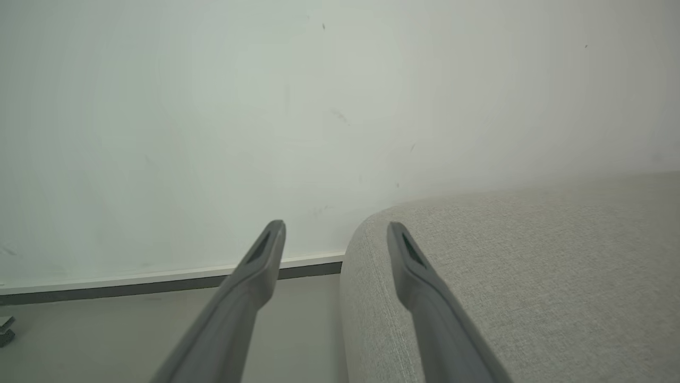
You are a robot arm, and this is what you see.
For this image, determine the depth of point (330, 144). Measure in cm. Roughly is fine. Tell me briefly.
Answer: The estimated depth of point (330, 144) from the camera is 57 centimetres.
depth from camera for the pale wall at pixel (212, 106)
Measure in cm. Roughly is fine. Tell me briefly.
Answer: The camera is separated from the pale wall at pixel (212, 106) by 51 centimetres.
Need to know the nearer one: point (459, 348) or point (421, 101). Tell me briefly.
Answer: Between point (421, 101) and point (459, 348), the nearer to the camera turns out to be point (459, 348).
